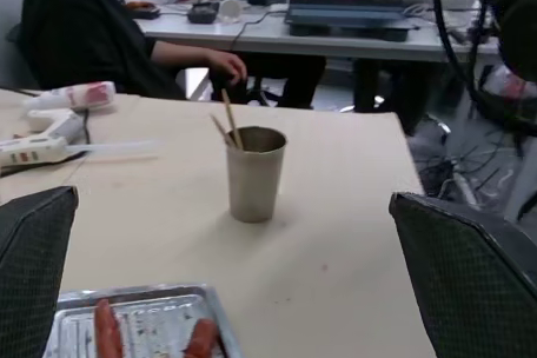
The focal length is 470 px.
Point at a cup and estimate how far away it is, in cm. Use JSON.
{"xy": [256, 164], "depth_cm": 44.4}
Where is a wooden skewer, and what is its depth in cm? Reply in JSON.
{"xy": [232, 123], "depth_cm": 48.6}
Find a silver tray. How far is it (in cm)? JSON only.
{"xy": [159, 316], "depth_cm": 34.8}
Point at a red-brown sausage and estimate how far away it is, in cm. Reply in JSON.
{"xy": [110, 349], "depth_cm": 31.3}
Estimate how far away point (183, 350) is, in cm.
32.1
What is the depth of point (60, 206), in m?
0.091
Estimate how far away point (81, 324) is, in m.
0.342
